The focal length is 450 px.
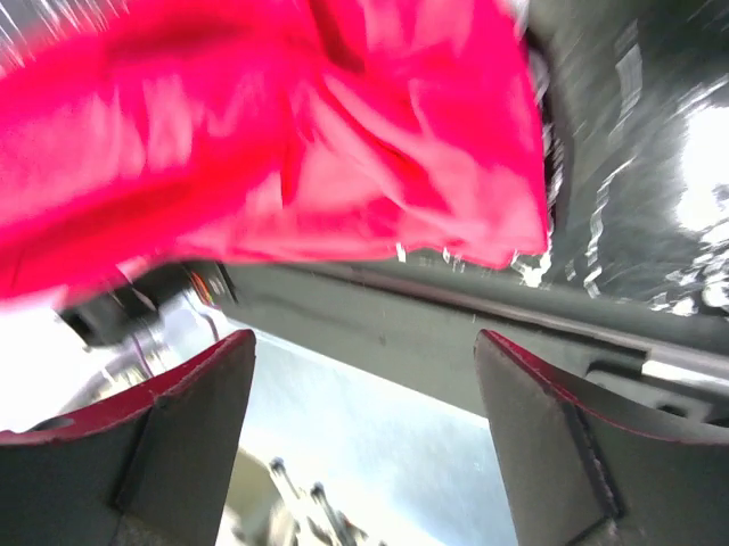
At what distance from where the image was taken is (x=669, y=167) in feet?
0.705

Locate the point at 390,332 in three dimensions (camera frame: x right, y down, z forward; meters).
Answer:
(0.020, 0.052, 0.422)

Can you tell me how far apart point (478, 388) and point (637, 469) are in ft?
1.122

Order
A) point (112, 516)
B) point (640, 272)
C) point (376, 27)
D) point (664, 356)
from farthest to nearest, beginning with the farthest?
point (664, 356)
point (640, 272)
point (376, 27)
point (112, 516)

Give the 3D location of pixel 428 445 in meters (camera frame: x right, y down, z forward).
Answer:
(0.067, 0.187, 0.497)

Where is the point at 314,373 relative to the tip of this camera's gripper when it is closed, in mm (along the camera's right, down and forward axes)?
(-66, 101, 413)

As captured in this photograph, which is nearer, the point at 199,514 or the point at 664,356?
the point at 199,514

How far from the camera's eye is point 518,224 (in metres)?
0.249

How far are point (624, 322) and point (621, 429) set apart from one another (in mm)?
247

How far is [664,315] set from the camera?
0.259 m

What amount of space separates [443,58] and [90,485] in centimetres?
23.1

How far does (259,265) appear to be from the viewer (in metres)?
0.494

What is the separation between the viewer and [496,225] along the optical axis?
9.87 inches

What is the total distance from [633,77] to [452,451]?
38.9 cm

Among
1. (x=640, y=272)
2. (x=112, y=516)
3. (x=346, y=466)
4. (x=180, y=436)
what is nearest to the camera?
(x=112, y=516)

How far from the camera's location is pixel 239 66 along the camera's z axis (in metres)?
0.231

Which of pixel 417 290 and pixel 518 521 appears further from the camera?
pixel 417 290

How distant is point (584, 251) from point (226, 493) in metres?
0.234

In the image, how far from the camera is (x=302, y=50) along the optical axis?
0.234 m

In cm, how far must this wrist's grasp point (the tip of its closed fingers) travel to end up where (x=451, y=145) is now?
12.6

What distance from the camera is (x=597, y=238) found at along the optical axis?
25.6cm

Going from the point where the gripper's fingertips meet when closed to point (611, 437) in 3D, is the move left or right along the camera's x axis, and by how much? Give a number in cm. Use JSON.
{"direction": "right", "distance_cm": 3.8}

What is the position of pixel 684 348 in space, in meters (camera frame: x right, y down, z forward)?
(0.190, 0.043, 0.266)

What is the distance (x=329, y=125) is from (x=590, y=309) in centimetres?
20.0

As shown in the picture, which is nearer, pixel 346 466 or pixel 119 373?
pixel 346 466

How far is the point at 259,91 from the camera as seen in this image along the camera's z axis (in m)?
0.237

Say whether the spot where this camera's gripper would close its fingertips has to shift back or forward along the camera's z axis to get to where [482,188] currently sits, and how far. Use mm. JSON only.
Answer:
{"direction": "forward", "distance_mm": 89}
